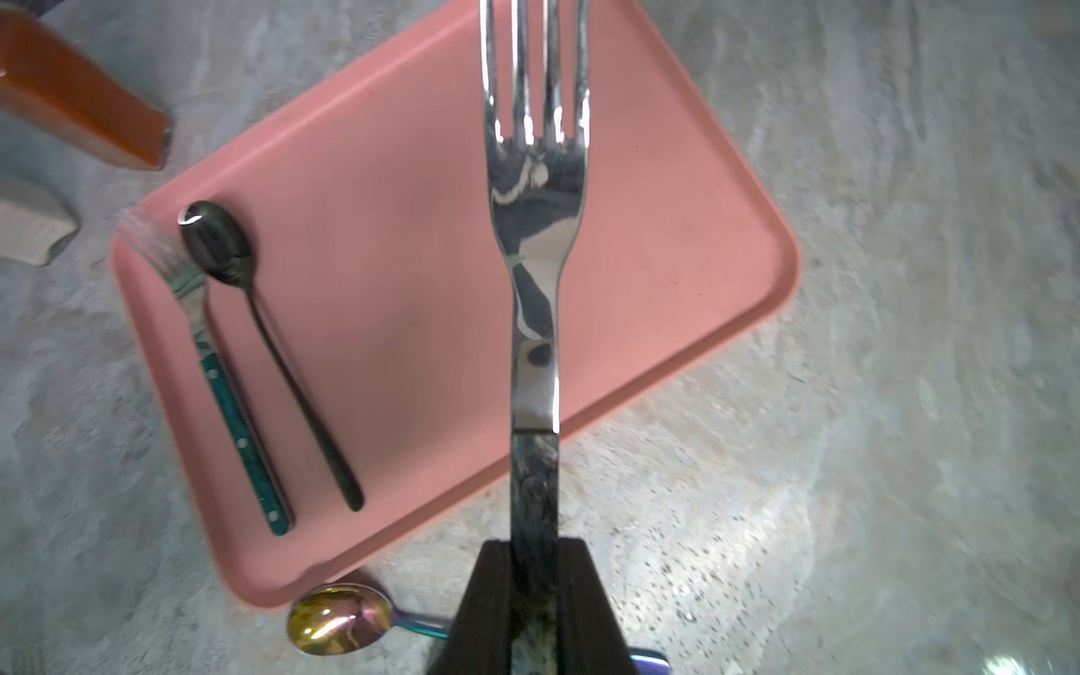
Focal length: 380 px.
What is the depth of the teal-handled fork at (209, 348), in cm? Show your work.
True span ≈ 21.0 cm
Edges: (138, 207), (279, 484)
Span in pixels = √((279 − 138)² + (484 − 207)²) = 311 px
Distance = focal length × true span / span in pixels = 380 × 21.0 / 311 = 25.7 cm
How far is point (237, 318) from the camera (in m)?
0.257
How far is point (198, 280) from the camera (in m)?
0.259
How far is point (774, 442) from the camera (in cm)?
21.6
